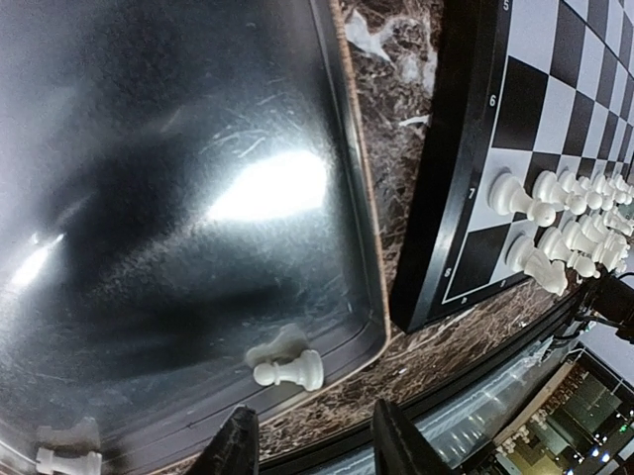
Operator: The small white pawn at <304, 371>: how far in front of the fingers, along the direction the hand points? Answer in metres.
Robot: 0.026 metres
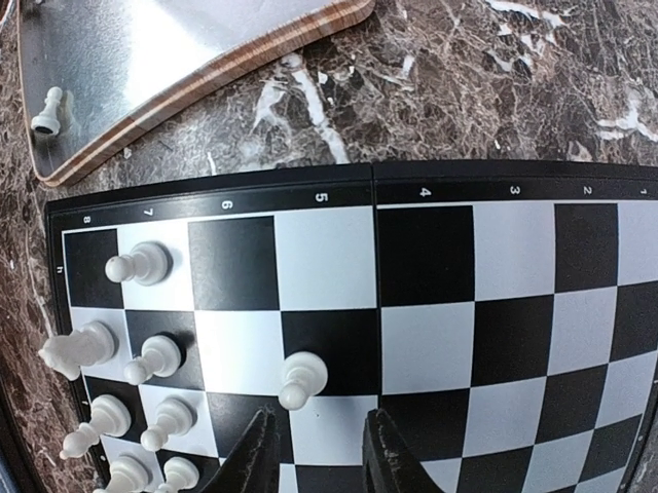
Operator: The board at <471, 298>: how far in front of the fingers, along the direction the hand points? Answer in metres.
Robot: 0.029 metres
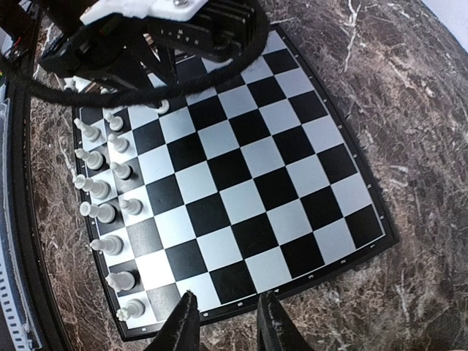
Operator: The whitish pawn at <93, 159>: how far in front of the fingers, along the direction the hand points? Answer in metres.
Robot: 0.155 metres
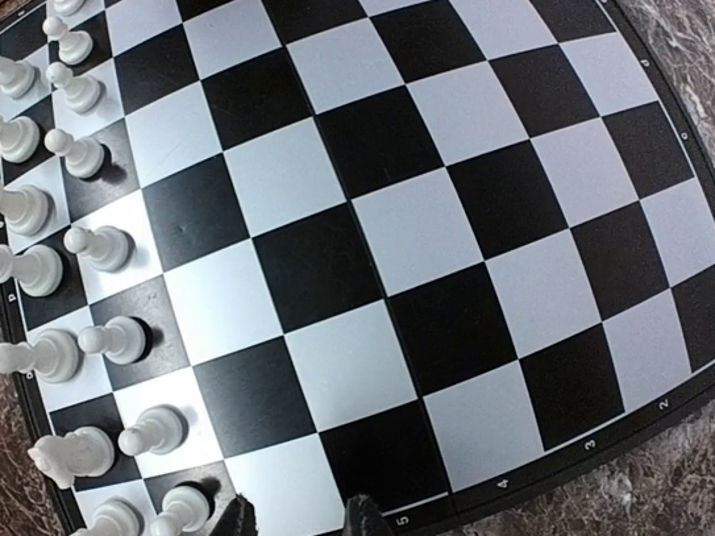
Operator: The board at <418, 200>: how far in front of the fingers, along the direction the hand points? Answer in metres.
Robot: 0.069 metres
